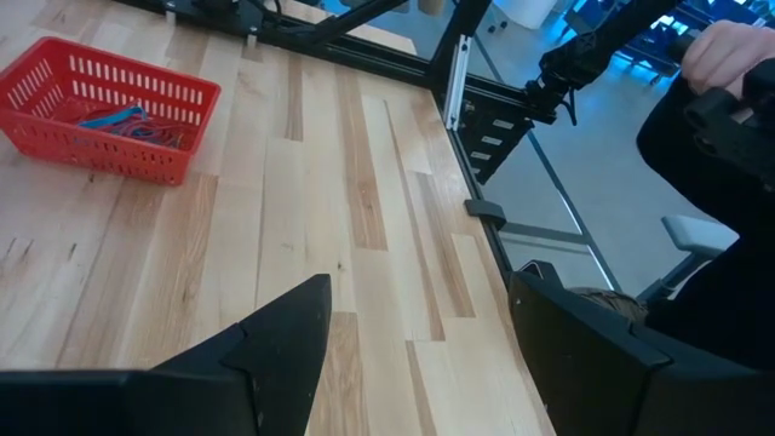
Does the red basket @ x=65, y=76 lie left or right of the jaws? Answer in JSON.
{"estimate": "left"}
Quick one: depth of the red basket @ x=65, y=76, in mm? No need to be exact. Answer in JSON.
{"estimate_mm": 372}
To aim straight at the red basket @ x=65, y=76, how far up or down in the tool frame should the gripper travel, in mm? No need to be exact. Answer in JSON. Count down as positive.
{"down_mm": -59}
